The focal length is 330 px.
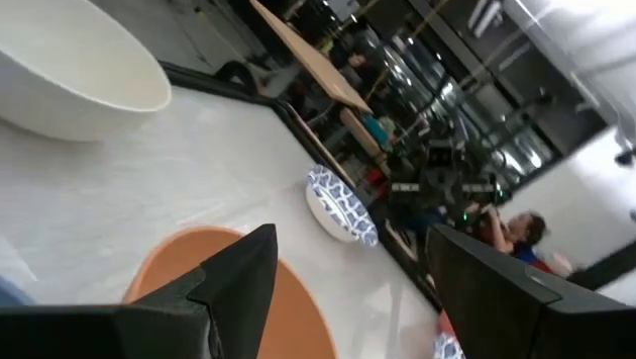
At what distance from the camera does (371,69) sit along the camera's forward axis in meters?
3.544

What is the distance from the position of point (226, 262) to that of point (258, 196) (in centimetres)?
39.8

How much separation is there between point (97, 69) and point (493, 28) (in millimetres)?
3952

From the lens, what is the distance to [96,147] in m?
0.290

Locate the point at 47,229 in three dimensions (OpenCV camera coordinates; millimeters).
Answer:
(-174, 32, 210)

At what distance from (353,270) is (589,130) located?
3980 millimetres

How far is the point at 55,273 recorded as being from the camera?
195 millimetres

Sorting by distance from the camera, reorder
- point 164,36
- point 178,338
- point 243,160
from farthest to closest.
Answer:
point 164,36 > point 243,160 > point 178,338

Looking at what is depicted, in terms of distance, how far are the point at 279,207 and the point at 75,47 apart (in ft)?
0.989

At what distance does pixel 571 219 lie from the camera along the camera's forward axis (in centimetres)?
351.8

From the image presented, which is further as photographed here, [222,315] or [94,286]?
[94,286]

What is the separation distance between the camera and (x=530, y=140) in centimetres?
349.0

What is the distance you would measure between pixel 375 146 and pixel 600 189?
9.580ft

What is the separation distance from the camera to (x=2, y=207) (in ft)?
0.651

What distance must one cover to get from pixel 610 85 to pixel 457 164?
3.634 meters

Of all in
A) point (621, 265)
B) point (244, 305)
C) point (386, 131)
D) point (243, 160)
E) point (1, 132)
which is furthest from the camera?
point (386, 131)

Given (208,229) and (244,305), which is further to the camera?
(208,229)

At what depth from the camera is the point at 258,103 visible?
0.773 metres

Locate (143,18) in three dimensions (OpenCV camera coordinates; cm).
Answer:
(-157.5, -145.0, 296.0)

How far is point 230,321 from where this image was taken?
0.221 ft

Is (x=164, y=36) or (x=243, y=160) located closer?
(x=243, y=160)

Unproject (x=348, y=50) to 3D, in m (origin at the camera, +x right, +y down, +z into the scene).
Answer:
(0.334, -1.403, 3.554)

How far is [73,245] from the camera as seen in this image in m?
0.216
